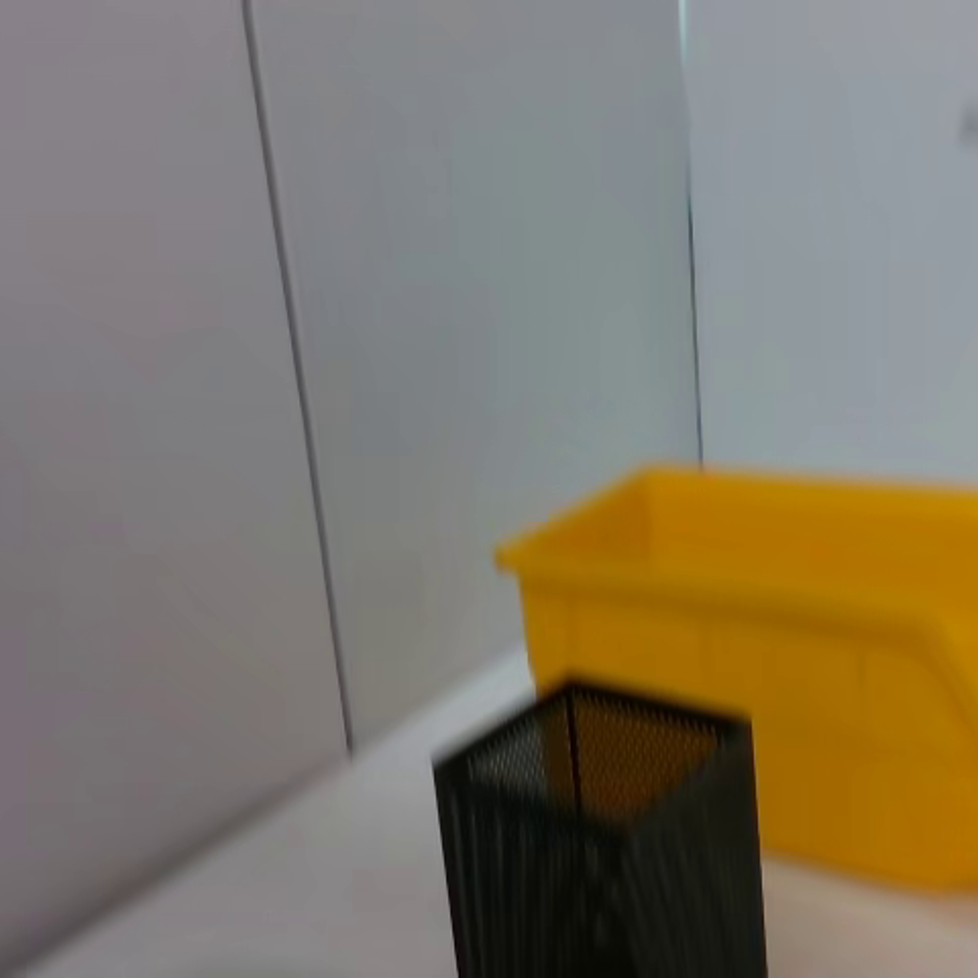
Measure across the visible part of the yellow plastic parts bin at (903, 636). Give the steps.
Physical size ~ 17.0 cm
Opposite edges: (782, 853), (808, 479)
Size in pixels = sqrt((808 - 782)**2 + (853 - 479)**2) = 375 px
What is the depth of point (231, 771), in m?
0.561
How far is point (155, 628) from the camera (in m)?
0.521
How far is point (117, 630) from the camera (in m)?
0.506
